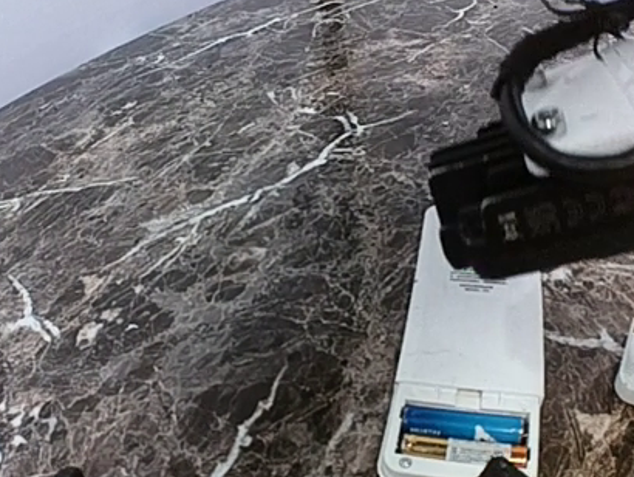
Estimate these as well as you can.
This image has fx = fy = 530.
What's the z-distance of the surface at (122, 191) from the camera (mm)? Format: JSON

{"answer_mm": 326}

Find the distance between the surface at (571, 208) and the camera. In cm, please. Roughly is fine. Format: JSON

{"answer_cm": 9}

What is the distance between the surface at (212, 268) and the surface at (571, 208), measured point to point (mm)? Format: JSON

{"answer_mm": 197}

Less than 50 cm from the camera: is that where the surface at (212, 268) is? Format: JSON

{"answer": true}

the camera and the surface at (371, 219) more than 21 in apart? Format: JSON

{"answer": false}

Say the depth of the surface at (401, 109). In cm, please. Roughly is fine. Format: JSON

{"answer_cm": 36}

